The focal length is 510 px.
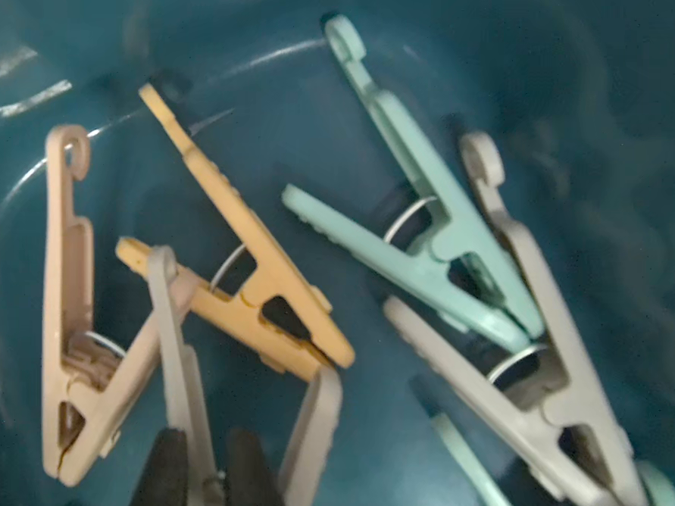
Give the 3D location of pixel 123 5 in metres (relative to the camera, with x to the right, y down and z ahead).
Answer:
(-0.042, -0.046, 0.089)

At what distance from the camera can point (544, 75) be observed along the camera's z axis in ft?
0.347

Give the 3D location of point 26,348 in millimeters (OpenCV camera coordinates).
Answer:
(-80, 24, 121)

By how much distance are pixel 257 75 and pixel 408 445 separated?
8.9cm

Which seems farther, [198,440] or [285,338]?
[285,338]

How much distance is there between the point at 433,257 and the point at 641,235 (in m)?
0.034

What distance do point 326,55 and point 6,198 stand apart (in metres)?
0.090

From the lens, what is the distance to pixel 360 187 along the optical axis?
0.127m

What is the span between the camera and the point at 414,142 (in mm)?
119

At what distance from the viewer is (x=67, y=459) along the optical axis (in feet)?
0.350

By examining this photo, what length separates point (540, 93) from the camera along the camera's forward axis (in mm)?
110

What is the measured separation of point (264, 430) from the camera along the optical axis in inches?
5.03

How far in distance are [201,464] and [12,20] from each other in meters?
0.083

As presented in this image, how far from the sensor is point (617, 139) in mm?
99

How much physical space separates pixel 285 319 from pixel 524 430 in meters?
0.051

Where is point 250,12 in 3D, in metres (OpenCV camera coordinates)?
(-0.020, -0.052, 0.111)

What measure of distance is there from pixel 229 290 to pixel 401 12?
0.073 metres

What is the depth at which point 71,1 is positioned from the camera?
0.080m

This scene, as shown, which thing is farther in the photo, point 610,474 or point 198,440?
point 610,474

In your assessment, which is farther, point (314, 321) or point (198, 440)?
point (314, 321)

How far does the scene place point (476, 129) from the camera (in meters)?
0.126
